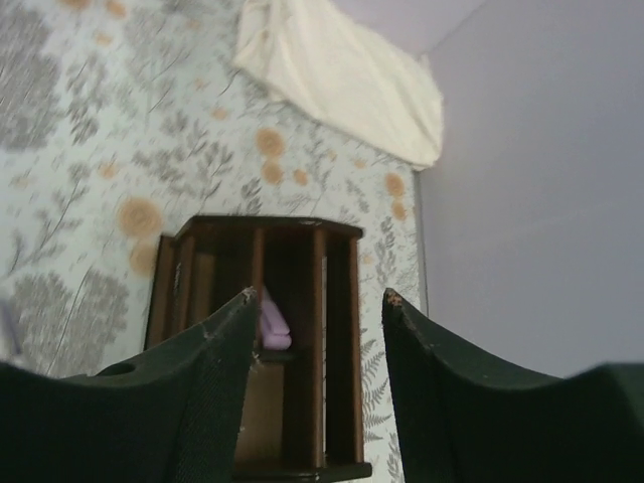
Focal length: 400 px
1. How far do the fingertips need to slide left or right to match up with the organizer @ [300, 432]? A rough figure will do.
14 mm to the left
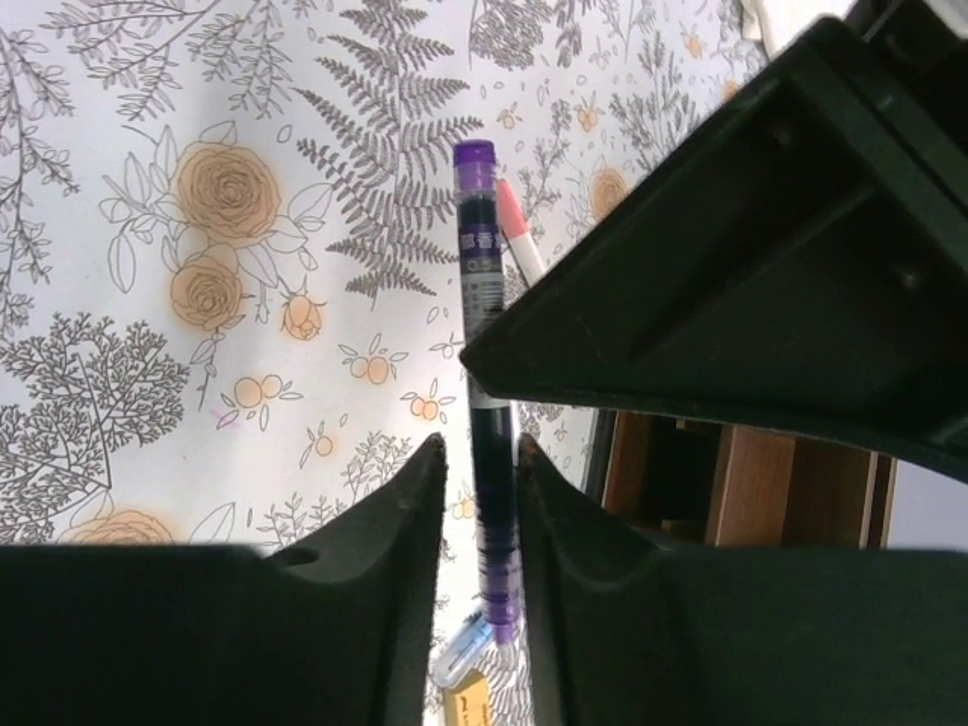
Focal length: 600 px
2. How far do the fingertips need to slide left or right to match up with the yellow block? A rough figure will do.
6 mm to the left
